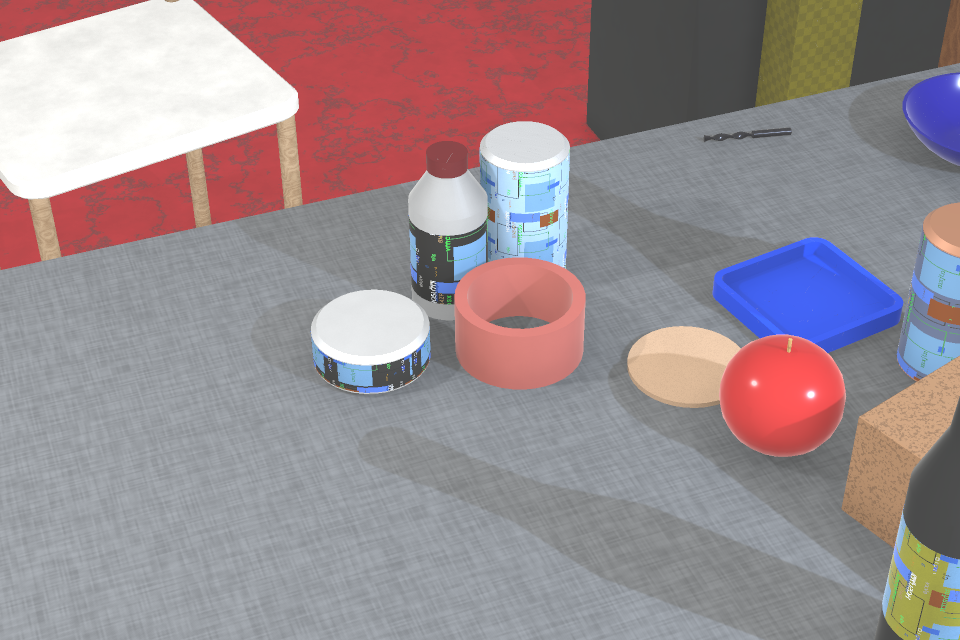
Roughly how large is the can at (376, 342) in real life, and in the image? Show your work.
Actual size ≈ 8.2 cm
Edge pixels: (312, 342), (429, 342)
Size in pixels = 429 - 312 = 117 px
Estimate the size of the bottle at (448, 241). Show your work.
Actual size ≈ 13.7 cm
Edge pixels: (448, 141), (448, 319)
Size in pixels = 319 - 141 = 178 px
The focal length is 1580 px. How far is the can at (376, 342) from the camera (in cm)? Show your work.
Depth = focal length · actual size / size in pixels = 1580 · 8.2 / 117 = 110.7 cm
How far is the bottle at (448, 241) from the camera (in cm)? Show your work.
Depth = focal length · actual size / size in pixels = 1580 · 13.7 / 178 = 121.6 cm
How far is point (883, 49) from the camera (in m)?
2.76
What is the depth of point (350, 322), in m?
1.13
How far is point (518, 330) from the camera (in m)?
1.10
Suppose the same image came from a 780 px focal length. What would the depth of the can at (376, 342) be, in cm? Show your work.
Depth = focal length · actual size / size in pixels = 780 · 8.2 / 117 = 54.7 cm
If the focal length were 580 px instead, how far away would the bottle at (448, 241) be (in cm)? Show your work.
Depth = focal length · actual size / size in pixels = 580 · 13.7 / 178 = 44.6 cm
